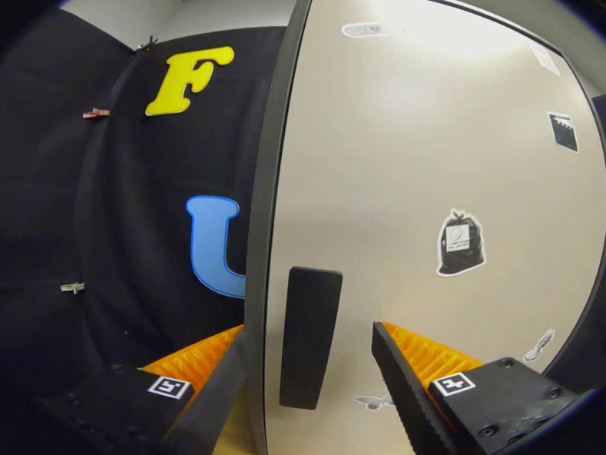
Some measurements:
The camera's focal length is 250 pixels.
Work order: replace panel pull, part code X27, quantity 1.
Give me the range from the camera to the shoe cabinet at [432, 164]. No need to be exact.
150 millimetres
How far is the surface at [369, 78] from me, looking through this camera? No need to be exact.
151 millimetres
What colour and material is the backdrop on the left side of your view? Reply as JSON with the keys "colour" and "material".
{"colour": "black", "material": "cloth"}
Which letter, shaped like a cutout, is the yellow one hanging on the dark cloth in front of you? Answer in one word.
F
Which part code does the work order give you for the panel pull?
Part code X27
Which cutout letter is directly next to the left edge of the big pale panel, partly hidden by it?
The blue one
